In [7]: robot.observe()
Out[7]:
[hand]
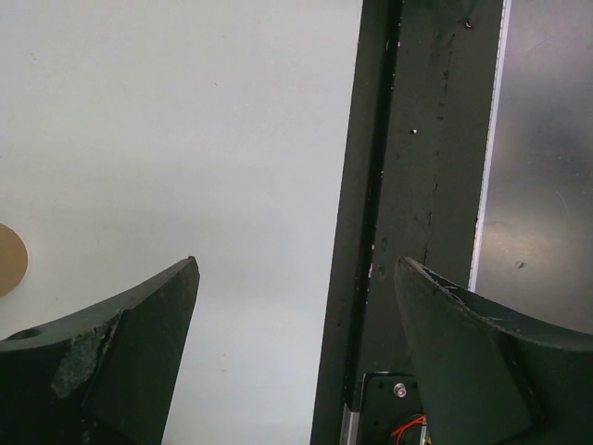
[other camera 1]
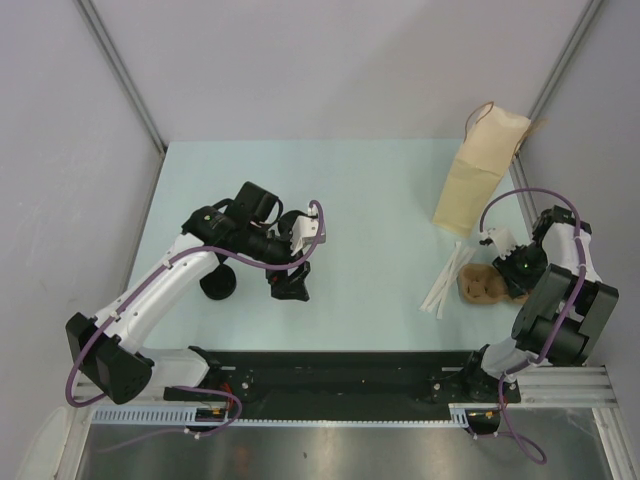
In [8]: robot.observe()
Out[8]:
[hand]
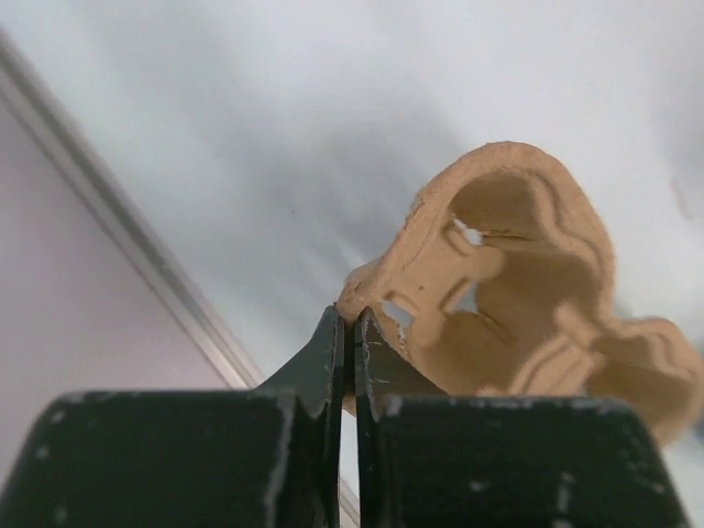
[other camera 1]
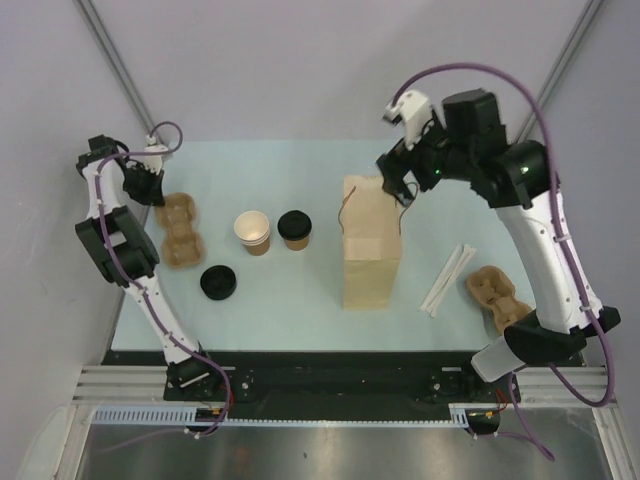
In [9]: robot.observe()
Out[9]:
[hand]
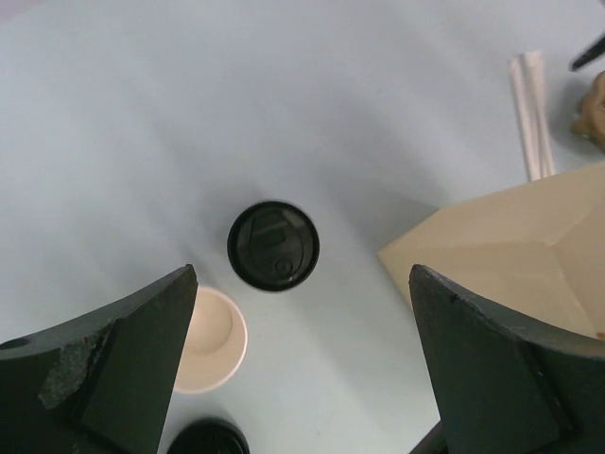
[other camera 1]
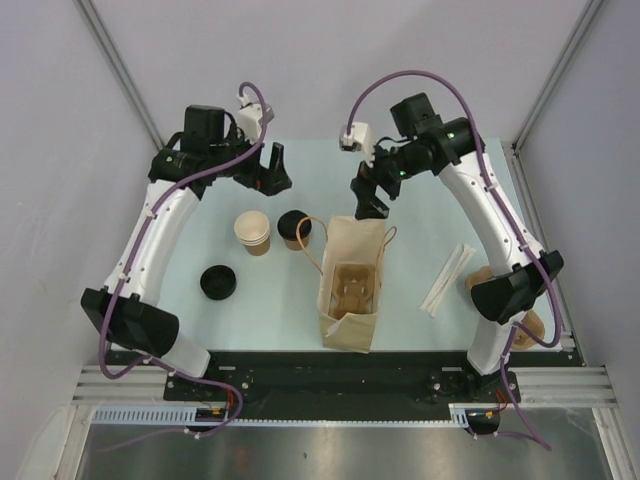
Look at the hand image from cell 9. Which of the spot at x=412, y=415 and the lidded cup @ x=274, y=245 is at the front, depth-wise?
It's the lidded cup @ x=274, y=245.
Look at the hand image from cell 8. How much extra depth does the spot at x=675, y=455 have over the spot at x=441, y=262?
6.5cm more distance.
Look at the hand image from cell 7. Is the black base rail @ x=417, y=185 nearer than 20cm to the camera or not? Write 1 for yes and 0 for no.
0
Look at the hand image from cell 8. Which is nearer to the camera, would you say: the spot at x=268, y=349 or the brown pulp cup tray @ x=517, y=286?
the brown pulp cup tray @ x=517, y=286
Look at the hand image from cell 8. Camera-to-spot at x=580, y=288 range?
Roughly 17.5cm.
